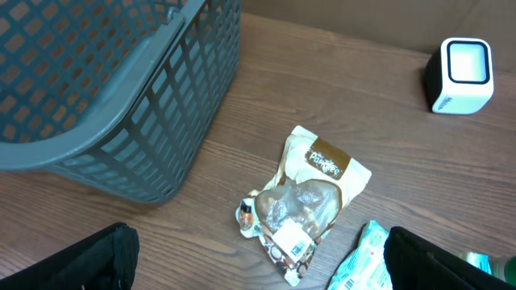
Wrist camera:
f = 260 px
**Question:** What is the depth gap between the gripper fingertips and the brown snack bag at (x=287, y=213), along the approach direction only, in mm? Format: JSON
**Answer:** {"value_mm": 233}

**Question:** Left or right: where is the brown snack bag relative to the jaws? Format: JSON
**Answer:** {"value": "right"}

